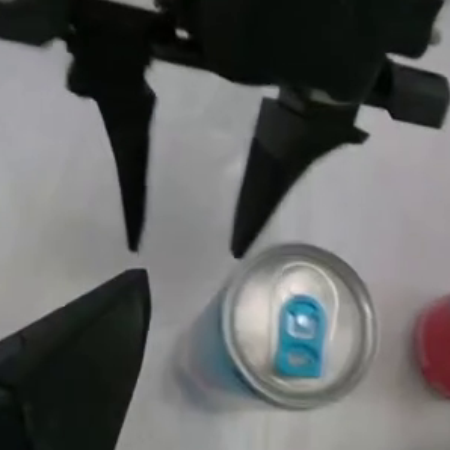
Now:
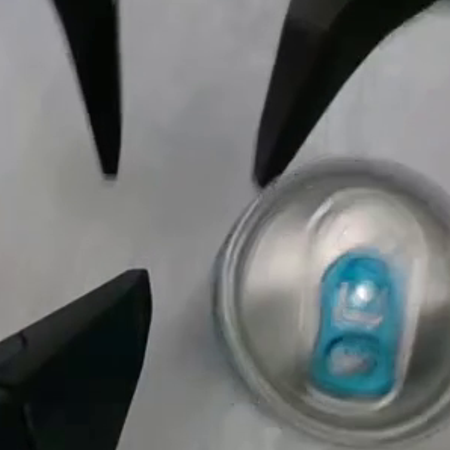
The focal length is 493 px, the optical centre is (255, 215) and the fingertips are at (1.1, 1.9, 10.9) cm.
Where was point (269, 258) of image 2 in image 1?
[250, 299]
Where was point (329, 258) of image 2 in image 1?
[284, 300]
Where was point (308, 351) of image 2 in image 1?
[273, 354]
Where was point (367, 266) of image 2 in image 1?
[304, 305]
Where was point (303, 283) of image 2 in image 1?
[269, 314]
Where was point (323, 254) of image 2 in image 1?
[280, 298]
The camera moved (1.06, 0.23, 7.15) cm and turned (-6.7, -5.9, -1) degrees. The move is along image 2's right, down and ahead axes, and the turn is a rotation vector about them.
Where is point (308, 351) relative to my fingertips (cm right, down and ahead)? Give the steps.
Same point in image 1: (273, 354)
Lens distortion: small
Without the rotation = (273, 354) rotated by (6.7, 5.9, 1) degrees = (321, 295)
Shift in y = 295 - 351 = -56 px
Pixels from centre = 295 - 215 = 80 px
Depth = (focal length * move down - pixels from centre * move ahead) / shift = (493 * 0.23 - 80 * 7.15) / (-56) = (113.39 - 572) / (-56) = -458.61 / (-56) = 8.2 cm
Right of the camera = (x - centre x) * depth / focal length = (308 - 255) * 8.2 / 493 = 0.9 cm
Down from the camera = (y - centre y) * depth / focal length = (351 - 215) * 8.2 / 493 = 2.3 cm
Offset = (right, down, depth) - fingertips = (0.9, 2.3, 8.2) - (1.1, 1.9, 10.9) = (-0.2, 0.4, -2.7) cm
Would closing now pinch that exact spot? maybe
